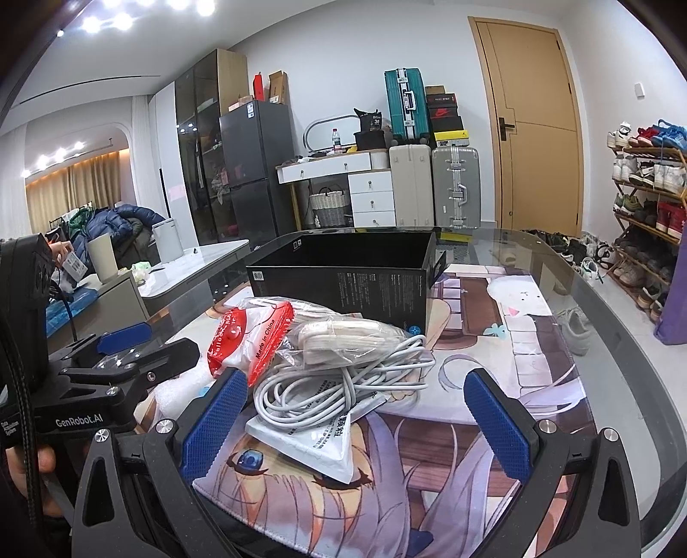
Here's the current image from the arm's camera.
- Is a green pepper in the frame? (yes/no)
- No.
- Give a pixel on a rigid black box, and its distance along the optical axis in cm.
- (343,279), 22.1 cm
- Compute the norm of the vector from pixel (243,154) to pixel (193,159). Use cm.
- About 86.6 cm.
